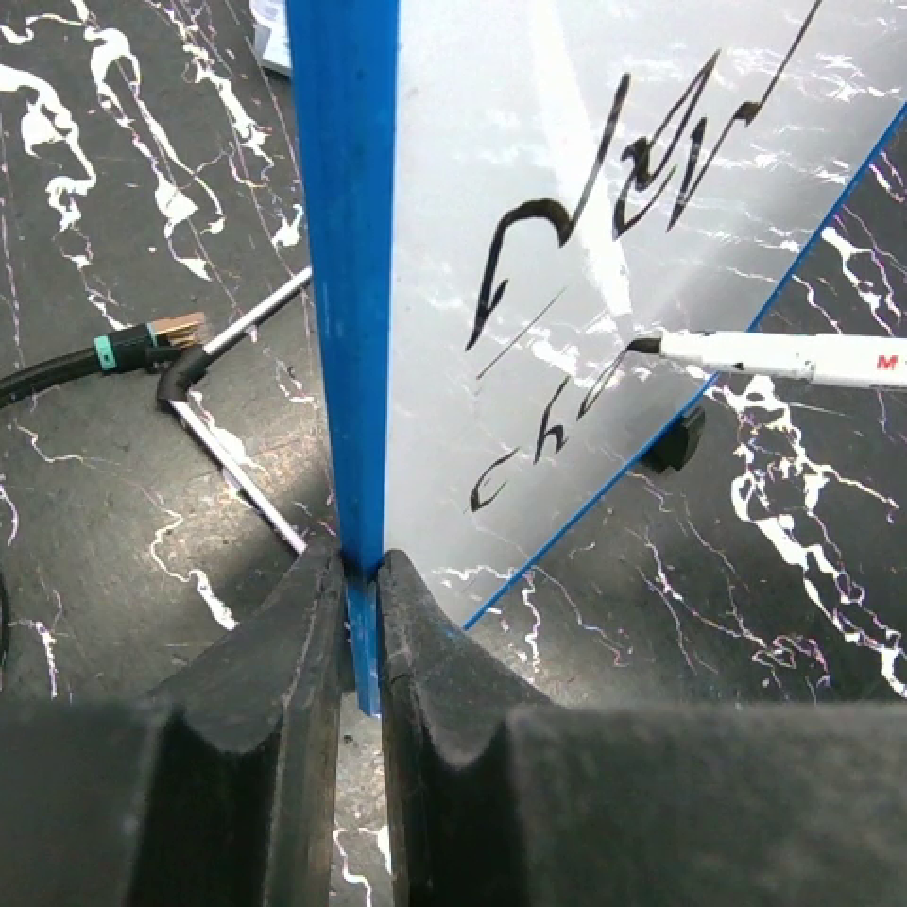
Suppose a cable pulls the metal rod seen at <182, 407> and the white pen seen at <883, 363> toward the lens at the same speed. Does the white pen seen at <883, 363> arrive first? Yes.
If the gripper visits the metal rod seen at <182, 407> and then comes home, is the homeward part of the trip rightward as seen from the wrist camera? Yes.
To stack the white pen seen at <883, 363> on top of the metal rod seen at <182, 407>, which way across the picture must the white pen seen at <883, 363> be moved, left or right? Left.
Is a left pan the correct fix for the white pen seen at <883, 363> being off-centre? No.
